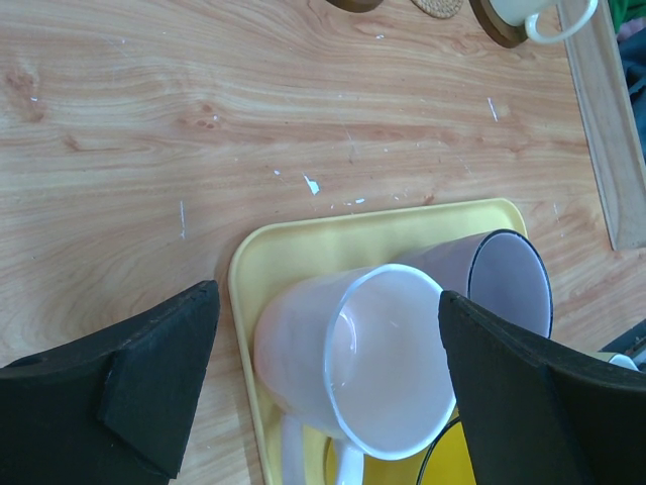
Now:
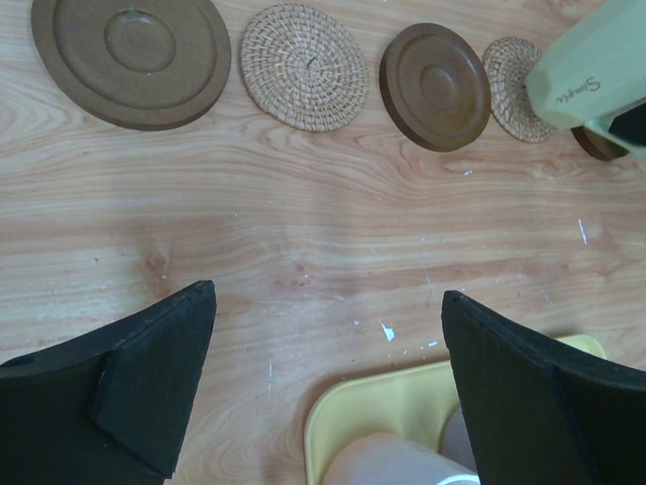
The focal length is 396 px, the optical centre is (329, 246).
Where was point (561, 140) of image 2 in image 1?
[465, 21]
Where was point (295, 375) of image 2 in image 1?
[212, 222]
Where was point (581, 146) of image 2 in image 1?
[484, 29]
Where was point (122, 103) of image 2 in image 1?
out of view
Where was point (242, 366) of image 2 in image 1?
[147, 209]
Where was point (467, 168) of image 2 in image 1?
[379, 32]
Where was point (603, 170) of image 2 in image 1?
[505, 55]
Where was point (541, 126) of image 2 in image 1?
[447, 2]
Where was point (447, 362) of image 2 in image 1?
[376, 216]
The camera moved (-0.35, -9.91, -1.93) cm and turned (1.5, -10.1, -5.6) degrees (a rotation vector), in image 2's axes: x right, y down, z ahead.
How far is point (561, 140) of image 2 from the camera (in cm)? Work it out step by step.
Same point in image 1: (465, 21)
Lens distortion: small
Corrected for the turn = (465, 21) rotated by (-1.5, 10.1, 5.6) degrees = (569, 35)
Disparity in y = 35 - 140 = -105 px
Pixels from centre = 35 - 246 = -211 px
Depth = (focal length * move down - pixels from centre * move ahead) / disparity = (396 * (-9.91) - (-211) * (-1.93)) / (-105) = (-3924.36 - 407.23) / (-105) = -4331.59 / (-105) = 41.3 cm
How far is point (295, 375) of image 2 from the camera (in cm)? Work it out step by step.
Same point in image 1: (212, 222)
Lens distortion: small
Corrected for the turn = (212, 222) rotated by (-1.5, 10.1, 5.6) degrees = (287, 225)
Disparity in y = 225 - 375 = -150 px
Pixels from centre = 225 - 246 = -21 px
Depth = (focal length * move down - pixels from centre * move ahead) / disparity = (396 * (-9.91) - (-21) * (-1.93)) / (-150) = (-3924.36 - 40.53) / (-150) = -3964.89 / (-150) = 26.4 cm
